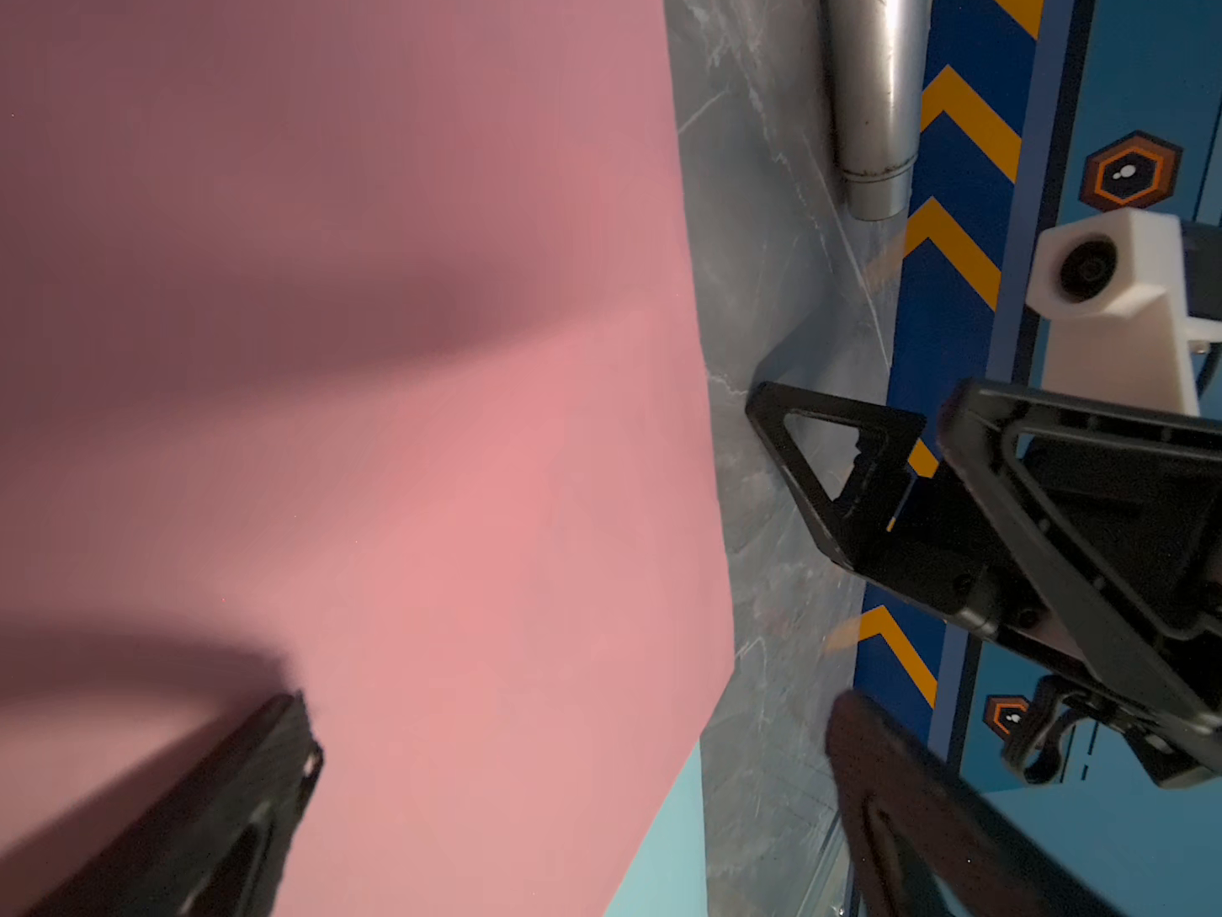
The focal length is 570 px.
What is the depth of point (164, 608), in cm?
8.3
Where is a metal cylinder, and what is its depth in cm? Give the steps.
Location: (890, 132)
Opposite edges: (833, 63), (924, 63)
Apparent span = 924 − 833 = 91 px
Actual span ≈ 3.3 cm
Distance = focal length × actual span ÷ apparent span = 570 × 3.3 ÷ 91 = 20.7 cm
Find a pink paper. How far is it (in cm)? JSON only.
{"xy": [251, 402], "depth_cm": 8.8}
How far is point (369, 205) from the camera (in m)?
0.097
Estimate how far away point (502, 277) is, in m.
0.122
